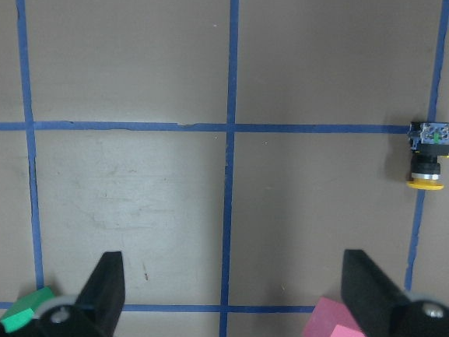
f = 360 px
fingers to the pink cube how far Answer: 33.3 cm.
